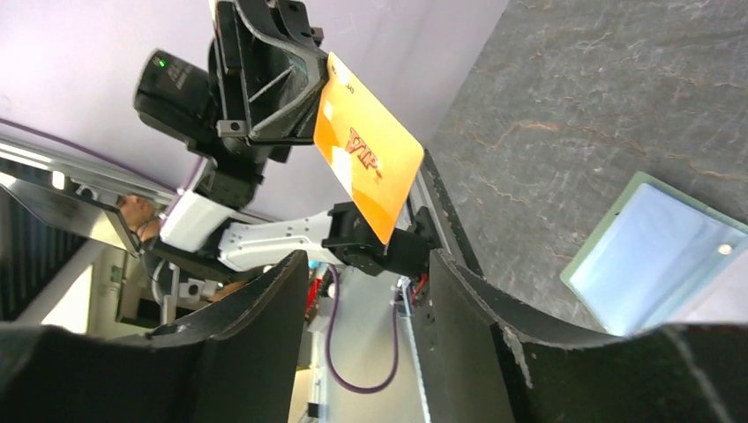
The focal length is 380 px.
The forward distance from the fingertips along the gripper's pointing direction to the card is 4.7 cm.
